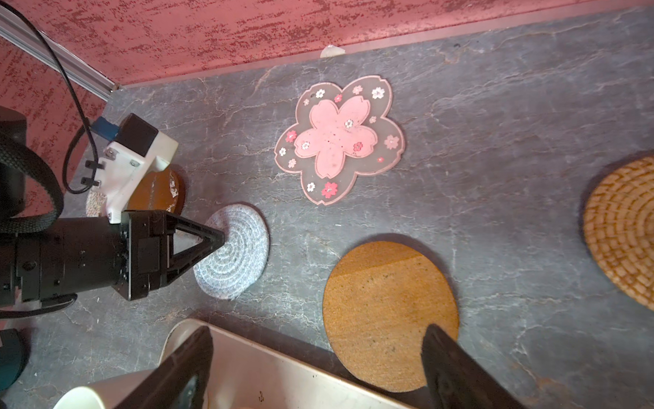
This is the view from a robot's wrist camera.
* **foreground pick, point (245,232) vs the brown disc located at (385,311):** the brown disc located at (385,311)
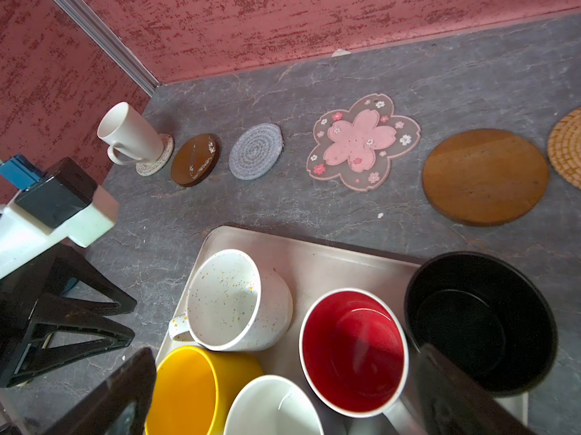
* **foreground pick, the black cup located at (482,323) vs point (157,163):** the black cup located at (482,323)
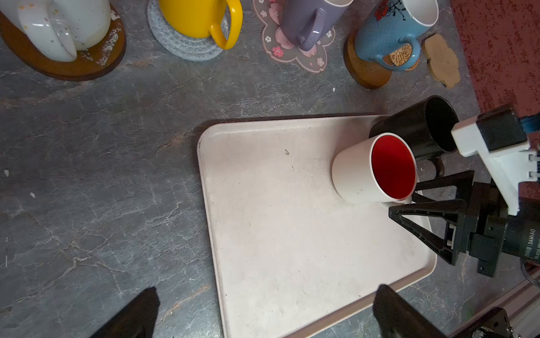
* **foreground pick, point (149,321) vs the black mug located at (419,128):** point (149,321)
